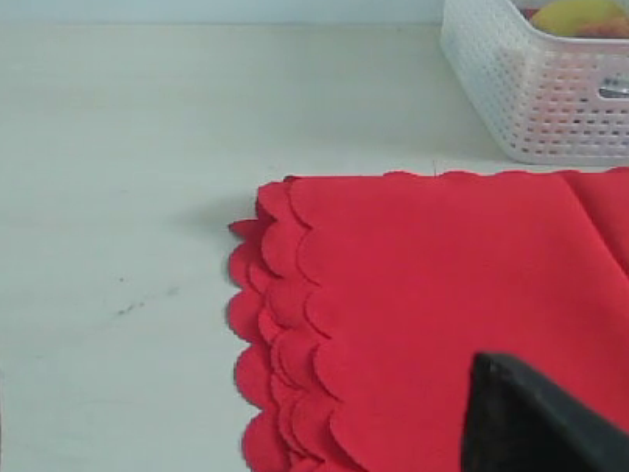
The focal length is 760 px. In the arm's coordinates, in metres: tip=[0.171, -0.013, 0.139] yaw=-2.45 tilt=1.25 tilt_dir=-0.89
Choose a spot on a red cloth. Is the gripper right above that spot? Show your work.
Red cloth: pixel (592, 274)
Where the gripper would land: below the picture
Error right in the picture: about 0.184 m
Error up in the picture: about 0.203 m
Picture right, in the arm's axes = (cos(yaw), sin(yaw)) = (cos(-2.45), sin(-2.45)) = (-0.770, -0.638)
Picture up, in the arm's axes = (-sin(yaw), cos(yaw)) = (0.638, -0.770)
Move = error right * picture right + error up * picture up = 0.184 * (-0.770, -0.638) + 0.203 * (0.638, -0.770) = (-0.012, -0.274) m
Goal = tip + move = (0.171, -0.013) + (-0.012, -0.274) = (0.159, -0.287) m
Length of the move = sqrt((-0.012)^2 + (-0.274)^2) = 0.274 m
Lined up (within 0.02 m)? 0.274 >= 0.02, so no
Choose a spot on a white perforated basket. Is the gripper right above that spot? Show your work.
White perforated basket: pixel (561, 102)
Where the gripper would land: below the picture
Error right in the picture: about 0.200 m
Error up in the picture: about 0.320 m
Picture right, in the arm's axes = (cos(yaw), sin(yaw)) = (cos(-2.45), sin(-2.45)) = (-0.770, -0.638)
Picture up, in the arm's axes = (-sin(yaw), cos(yaw)) = (0.638, -0.770)
Move = error right * picture right + error up * picture up = 0.200 * (-0.770, -0.638) + 0.320 * (0.638, -0.770) = (0.050, -0.374) m
Goal = tip + move = (0.171, -0.013) + (0.050, -0.374) = (0.221, -0.387) m
Length of the move = sqrt(0.050^2 + (-0.374)^2) = 0.377 m
Lined up (within 0.02 m)? 0.377 >= 0.02, so no
